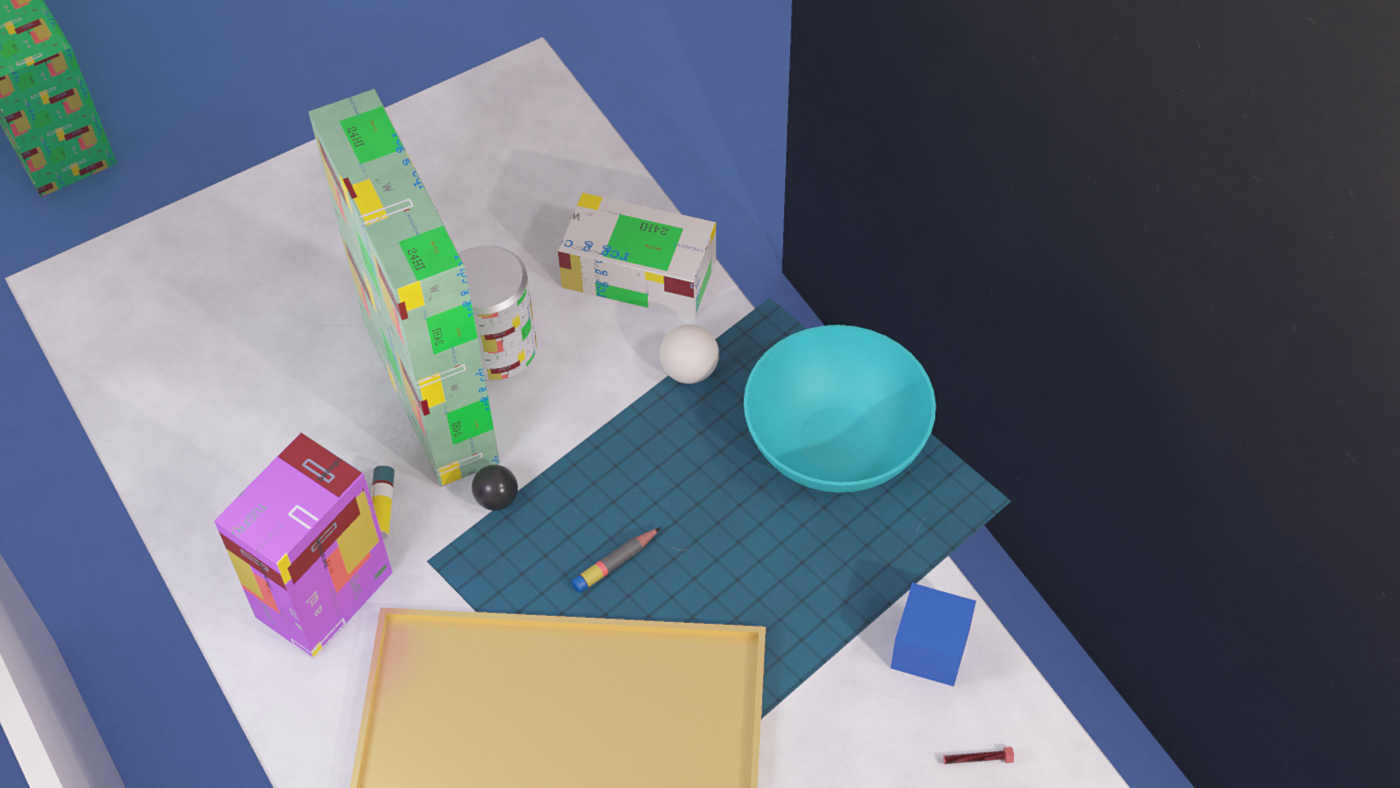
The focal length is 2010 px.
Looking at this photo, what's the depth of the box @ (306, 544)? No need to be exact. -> About 154 centimetres
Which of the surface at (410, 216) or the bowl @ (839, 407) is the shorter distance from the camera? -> The surface at (410, 216)
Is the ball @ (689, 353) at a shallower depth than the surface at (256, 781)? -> Yes
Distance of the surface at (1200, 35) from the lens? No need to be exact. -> About 159 centimetres
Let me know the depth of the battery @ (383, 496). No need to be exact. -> About 172 centimetres
